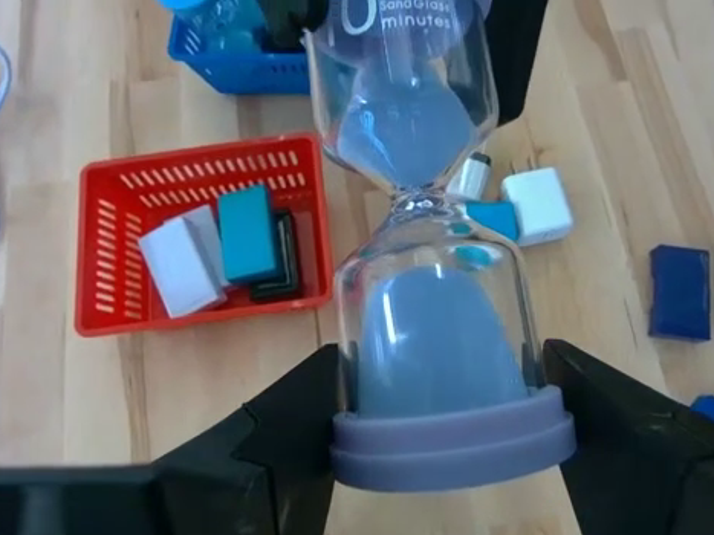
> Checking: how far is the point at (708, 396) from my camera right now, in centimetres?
29.0 centimetres
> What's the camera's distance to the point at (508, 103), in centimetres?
11.5 centimetres
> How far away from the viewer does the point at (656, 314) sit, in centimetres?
30.5 centimetres
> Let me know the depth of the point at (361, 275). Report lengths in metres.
0.085 metres
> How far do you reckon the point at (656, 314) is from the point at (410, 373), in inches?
11.7 inches
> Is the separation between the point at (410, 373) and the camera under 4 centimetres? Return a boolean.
false
